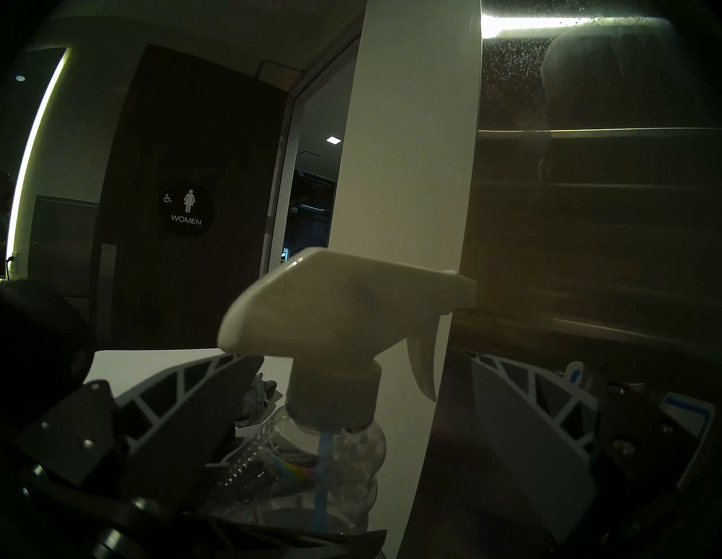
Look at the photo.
Depth-wise, the surface at 431,196 or the surface at 268,196: which comes first?
surface at 431,196
What's the depth of the surface at 199,402 in this frame, in metres? Number only.
0.071
What is the distance between the camera and the surface at 477,227, in metres? Number only.
0.182
The surface at 477,227 is how far from the surface at 199,402, in metres? Number only.
0.182
What depth would a depth sensor at the camera report for the surface at 330,163, in metres? Number only.
3.688
Say the depth of the surface at 526,67. Report lengths in metres. Number only.
0.155
